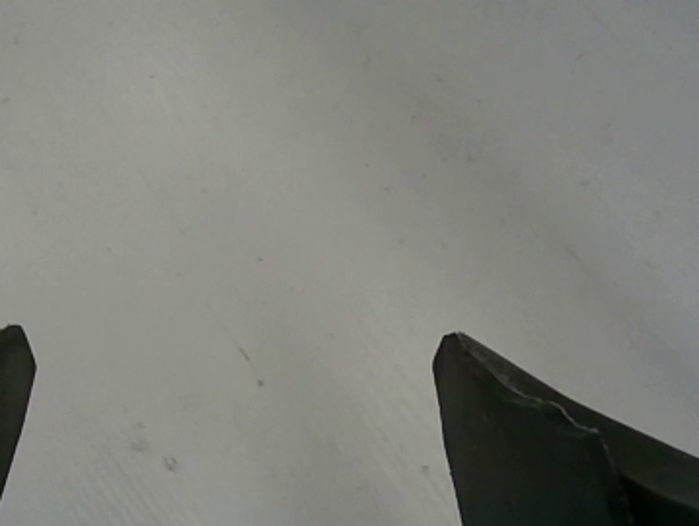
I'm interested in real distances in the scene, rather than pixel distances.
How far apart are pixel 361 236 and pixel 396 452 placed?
0.09 m

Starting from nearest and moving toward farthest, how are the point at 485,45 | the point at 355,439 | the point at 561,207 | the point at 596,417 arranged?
the point at 596,417 → the point at 355,439 → the point at 561,207 → the point at 485,45

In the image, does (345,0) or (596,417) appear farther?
(345,0)

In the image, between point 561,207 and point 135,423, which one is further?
point 561,207

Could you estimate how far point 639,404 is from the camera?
0.30m

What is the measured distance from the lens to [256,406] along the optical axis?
0.30m

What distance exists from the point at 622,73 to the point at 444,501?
198 mm

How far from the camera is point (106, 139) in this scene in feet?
1.12

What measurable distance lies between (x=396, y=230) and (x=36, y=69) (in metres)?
0.19

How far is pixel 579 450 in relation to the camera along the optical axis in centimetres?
9.1

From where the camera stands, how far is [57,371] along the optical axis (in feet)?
1.02

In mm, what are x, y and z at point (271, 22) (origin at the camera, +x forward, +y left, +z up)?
(357, 37, 113)

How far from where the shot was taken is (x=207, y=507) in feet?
0.96

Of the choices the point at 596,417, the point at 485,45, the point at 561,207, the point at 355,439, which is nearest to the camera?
the point at 596,417

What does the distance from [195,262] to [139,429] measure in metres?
0.07

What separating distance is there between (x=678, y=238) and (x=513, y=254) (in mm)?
66

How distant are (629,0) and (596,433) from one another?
0.31 metres

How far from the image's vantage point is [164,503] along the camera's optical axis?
0.29 metres

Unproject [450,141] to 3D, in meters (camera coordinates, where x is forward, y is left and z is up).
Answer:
(0.337, -0.043, 0.053)

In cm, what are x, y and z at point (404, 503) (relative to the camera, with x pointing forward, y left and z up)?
(29.3, -2.0, -9.2)

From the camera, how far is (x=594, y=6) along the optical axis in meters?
0.35

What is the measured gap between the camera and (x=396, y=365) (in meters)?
0.31
